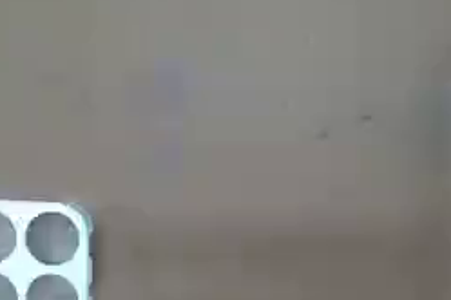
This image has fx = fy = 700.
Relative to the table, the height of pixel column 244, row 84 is 0.0 centimeters.
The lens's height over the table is 53.4 centimeters.
